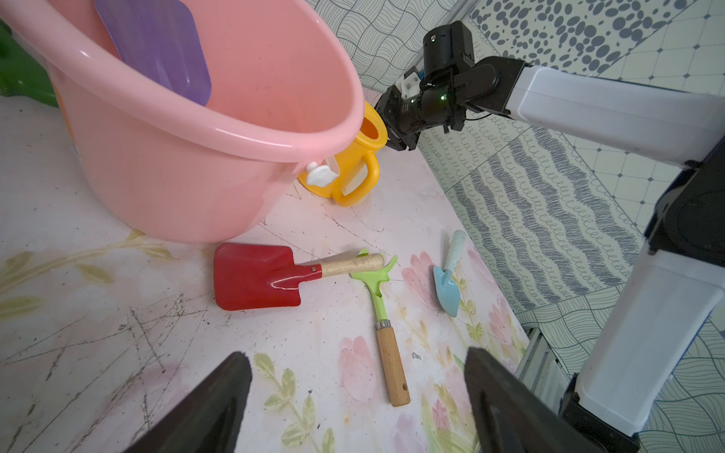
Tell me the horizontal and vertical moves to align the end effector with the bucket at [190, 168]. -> left: 3.9 in, up: 1.8 in
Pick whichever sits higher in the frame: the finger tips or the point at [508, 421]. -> the finger tips
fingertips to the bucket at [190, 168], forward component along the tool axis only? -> roughly 3.3 in
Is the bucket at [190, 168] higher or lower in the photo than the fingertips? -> higher
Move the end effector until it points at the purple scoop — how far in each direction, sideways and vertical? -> left: 6.7 in, up: 5.0 in
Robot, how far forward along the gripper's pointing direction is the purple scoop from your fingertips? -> roughly 7.6 in
